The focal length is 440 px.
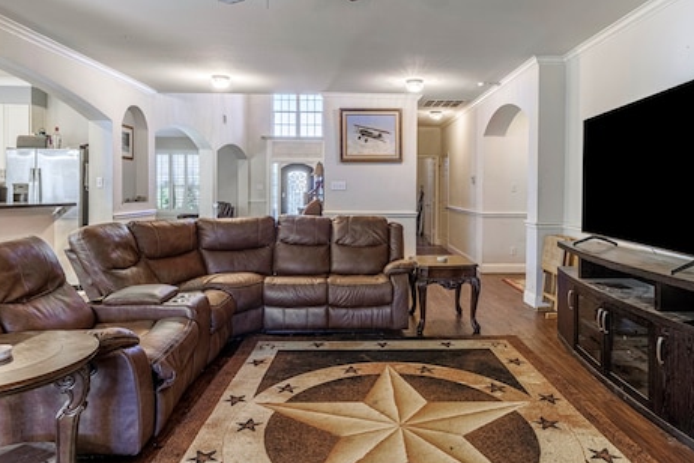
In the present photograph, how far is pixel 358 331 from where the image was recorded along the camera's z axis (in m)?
3.97

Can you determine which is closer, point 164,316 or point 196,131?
point 164,316

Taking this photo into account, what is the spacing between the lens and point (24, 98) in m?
6.24

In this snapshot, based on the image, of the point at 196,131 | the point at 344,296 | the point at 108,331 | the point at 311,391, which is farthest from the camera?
the point at 196,131

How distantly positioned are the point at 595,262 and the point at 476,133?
13.7 feet

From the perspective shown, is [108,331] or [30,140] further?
[30,140]

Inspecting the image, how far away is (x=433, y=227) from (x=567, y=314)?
6.65 metres

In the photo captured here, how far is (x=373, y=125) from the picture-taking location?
6.21 meters

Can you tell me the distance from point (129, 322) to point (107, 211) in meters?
3.14

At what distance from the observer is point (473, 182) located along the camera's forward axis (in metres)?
7.02

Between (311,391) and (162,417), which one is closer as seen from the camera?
(162,417)

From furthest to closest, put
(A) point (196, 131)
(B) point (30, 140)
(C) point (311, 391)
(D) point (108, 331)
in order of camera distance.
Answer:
(A) point (196, 131) → (B) point (30, 140) → (C) point (311, 391) → (D) point (108, 331)

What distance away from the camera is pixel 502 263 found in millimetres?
6614

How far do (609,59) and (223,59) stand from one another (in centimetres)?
381

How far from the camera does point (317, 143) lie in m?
11.6

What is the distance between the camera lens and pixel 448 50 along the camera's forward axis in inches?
163

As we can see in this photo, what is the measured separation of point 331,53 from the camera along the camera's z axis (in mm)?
4339

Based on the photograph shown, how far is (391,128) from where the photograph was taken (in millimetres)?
6220

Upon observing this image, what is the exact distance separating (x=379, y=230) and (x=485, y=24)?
2112 mm

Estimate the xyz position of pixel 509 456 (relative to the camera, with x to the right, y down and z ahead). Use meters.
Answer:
(0.79, 1.07, 2.15)

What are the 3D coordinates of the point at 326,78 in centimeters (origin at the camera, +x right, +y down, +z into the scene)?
(-25, -194, 540)

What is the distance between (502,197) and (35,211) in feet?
19.4

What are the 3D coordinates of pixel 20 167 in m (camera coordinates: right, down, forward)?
(-4.19, -0.84, 5.76)
